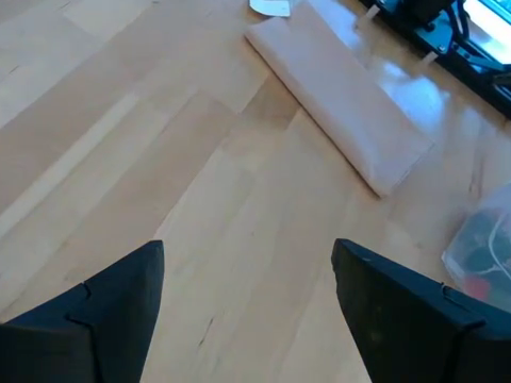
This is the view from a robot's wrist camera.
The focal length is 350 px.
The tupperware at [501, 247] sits 31 cm from the gripper's fingertips.
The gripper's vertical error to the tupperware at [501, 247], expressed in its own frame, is 9 cm down.
